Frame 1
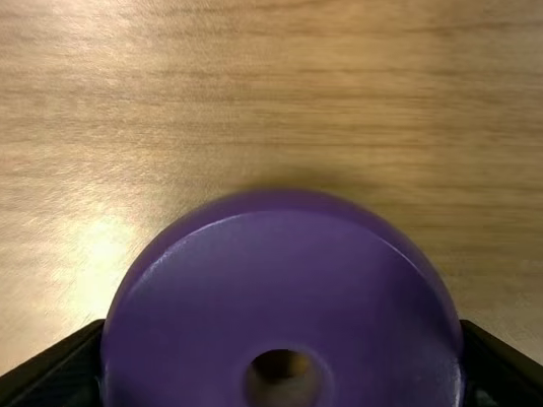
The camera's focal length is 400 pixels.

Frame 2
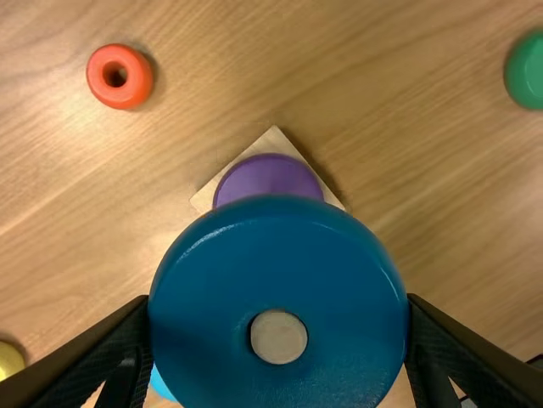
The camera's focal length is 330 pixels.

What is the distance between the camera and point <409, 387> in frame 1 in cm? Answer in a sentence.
The range from the camera to point <409, 387> in frame 1 is 7.5 cm.
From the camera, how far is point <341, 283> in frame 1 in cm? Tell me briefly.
The depth of point <341, 283> in frame 1 is 7.3 cm.
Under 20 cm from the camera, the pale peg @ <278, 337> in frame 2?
yes
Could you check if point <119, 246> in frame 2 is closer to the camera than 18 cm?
no
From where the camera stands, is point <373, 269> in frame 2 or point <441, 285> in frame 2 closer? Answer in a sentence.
Measured from the camera, the closer of point <373, 269> in frame 2 and point <441, 285> in frame 2 is point <373, 269> in frame 2.
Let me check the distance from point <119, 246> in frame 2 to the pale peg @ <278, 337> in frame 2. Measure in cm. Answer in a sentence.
The Euclidean distance from point <119, 246> in frame 2 to the pale peg @ <278, 337> in frame 2 measures 22.3 cm.
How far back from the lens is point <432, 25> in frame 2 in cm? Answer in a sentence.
The distance between the lens and point <432, 25> in frame 2 is 24.4 cm.
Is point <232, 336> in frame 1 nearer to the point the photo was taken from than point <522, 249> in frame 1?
yes
